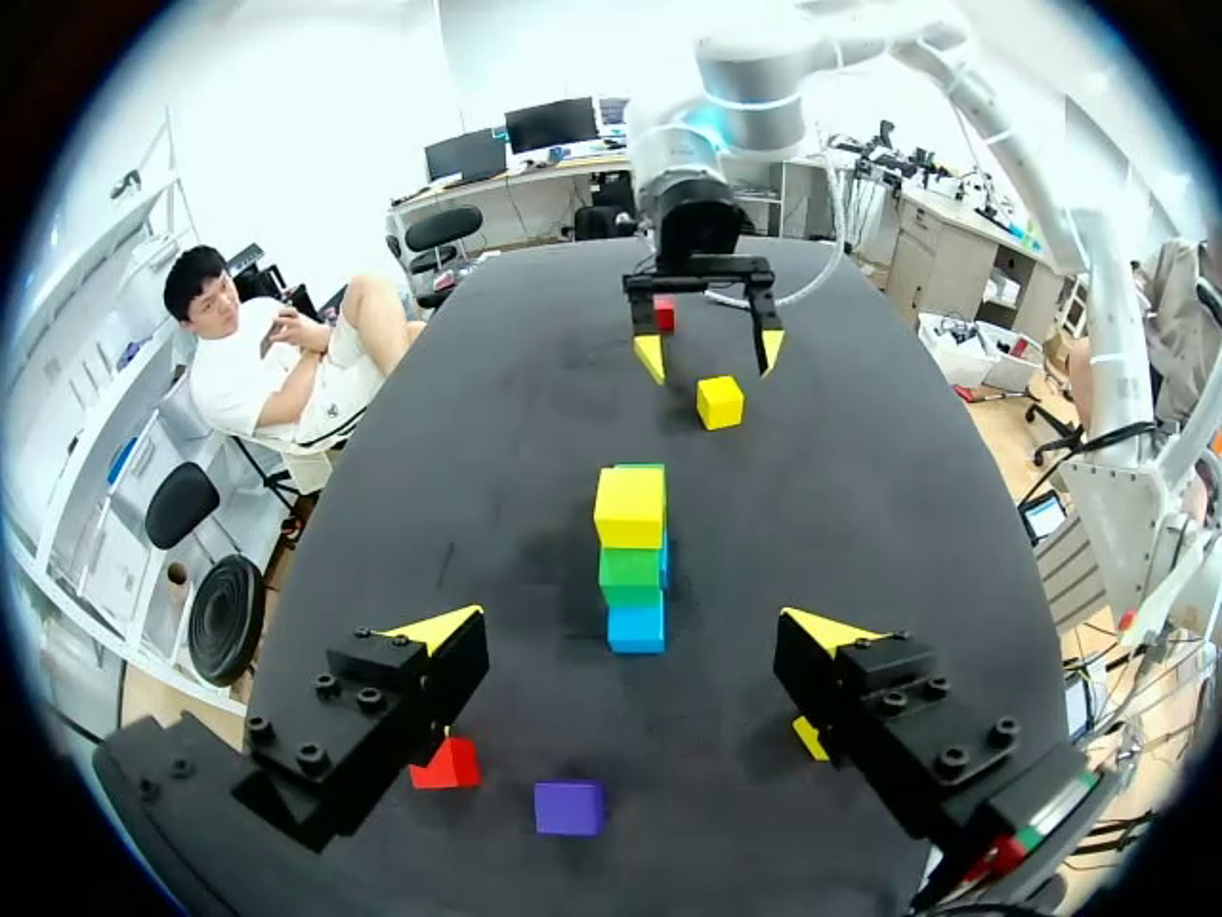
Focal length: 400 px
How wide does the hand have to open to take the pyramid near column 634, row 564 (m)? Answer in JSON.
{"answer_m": 0.035}
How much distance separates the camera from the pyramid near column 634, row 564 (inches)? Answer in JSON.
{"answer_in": 7.8}
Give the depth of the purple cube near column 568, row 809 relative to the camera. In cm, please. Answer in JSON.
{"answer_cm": 14.4}
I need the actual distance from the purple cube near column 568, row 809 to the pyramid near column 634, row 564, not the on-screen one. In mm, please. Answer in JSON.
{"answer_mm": 136}
